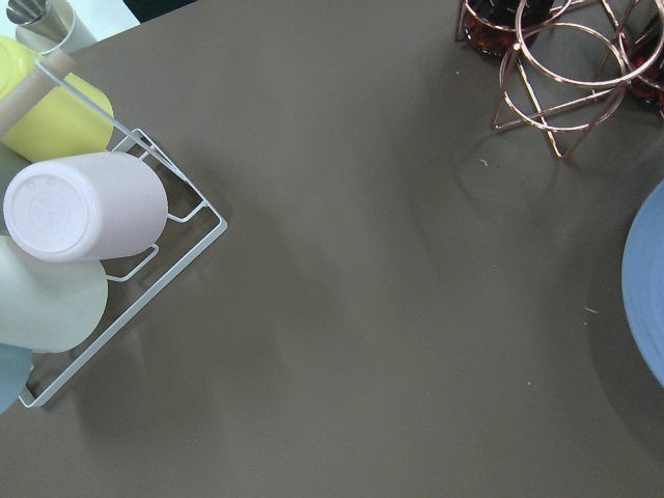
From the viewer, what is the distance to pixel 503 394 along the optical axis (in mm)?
362

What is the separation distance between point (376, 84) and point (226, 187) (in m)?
0.163

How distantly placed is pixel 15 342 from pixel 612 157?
45.3cm

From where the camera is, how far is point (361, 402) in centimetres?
37.6

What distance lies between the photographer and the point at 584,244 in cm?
37.8

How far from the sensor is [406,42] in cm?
43.8

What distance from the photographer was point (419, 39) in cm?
43.6

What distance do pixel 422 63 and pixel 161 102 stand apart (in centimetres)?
24.8

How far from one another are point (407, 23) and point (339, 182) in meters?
0.163

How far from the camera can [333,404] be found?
37.9 cm

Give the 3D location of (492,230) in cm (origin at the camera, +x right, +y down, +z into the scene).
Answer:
(12.9, -1.7, 39.0)

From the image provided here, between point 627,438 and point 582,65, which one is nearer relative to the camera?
point 627,438

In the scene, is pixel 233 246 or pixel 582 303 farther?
pixel 233 246

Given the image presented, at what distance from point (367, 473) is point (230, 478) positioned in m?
0.108

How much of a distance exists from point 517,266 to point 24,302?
1.122 feet

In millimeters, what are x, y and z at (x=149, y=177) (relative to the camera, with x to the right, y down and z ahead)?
(-125, -51, 331)

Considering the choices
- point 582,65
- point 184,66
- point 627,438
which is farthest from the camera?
point 184,66

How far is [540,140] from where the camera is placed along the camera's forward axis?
15.76 inches

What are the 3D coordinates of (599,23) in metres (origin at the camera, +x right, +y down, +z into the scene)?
(0.231, -0.198, 0.415)

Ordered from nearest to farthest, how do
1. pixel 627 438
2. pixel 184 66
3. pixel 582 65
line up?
pixel 627 438 < pixel 582 65 < pixel 184 66

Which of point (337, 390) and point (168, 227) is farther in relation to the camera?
point (168, 227)

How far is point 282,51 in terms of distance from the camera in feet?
1.494

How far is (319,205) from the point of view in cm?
41.7
